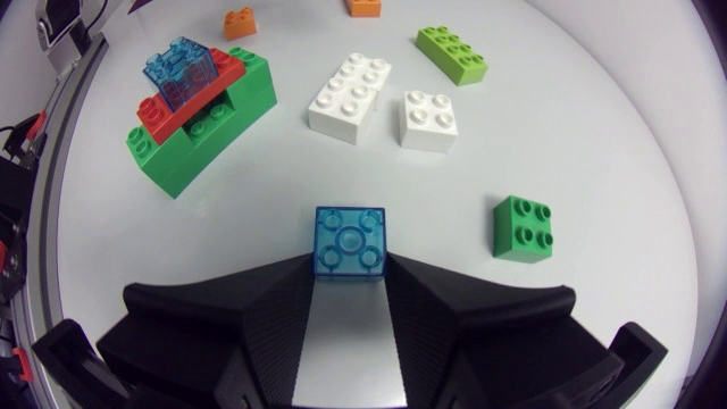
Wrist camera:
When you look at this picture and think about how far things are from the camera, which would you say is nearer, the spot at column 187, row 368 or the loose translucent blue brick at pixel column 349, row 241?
The spot at column 187, row 368
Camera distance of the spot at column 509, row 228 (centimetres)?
About 11.8 cm
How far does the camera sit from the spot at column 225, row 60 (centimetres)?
About 11.3 cm
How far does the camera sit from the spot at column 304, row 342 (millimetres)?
About 105 mm
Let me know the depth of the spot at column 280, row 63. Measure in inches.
About 7.4 in
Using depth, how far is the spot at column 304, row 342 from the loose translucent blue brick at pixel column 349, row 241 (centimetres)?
About 5.4 cm
